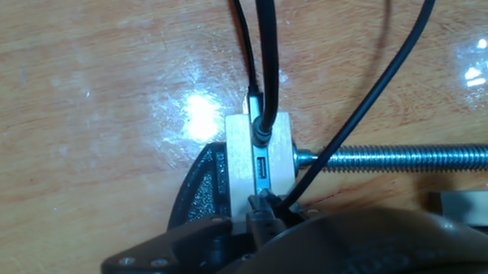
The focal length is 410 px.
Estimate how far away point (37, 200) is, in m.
0.270
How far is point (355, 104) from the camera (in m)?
0.269
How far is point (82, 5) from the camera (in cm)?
28.7
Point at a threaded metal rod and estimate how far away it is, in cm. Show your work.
Location: (391, 158)
Endpoints: (405, 145), (406, 170)
Apparent span = √((406 − 405)² + (170 − 145)²) = 25 px
True span ≈ 1.5 cm
Depth = focal length × true span / apparent span = 410 × 1.5 / 25 = 24.6 cm
